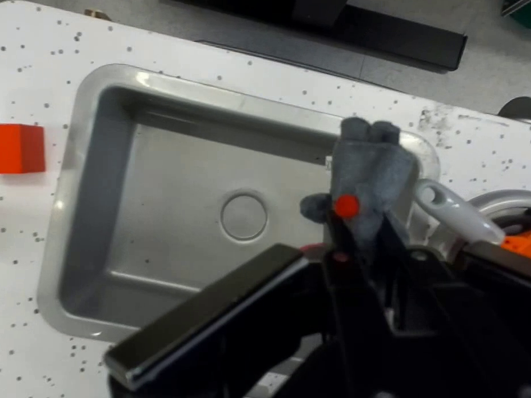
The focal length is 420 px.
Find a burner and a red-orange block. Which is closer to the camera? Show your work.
Burner: pixel (522, 210), depth ≈ 29.5 cm
Red-orange block: pixel (7, 144), depth ≈ 24.7 cm
Comparison: 24.7 < 29.5
Closer to the camera: red-orange block
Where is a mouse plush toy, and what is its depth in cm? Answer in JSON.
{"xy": [372, 162], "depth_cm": 15.9}
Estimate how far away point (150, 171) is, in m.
0.35
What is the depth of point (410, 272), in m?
0.12
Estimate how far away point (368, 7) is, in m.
0.84
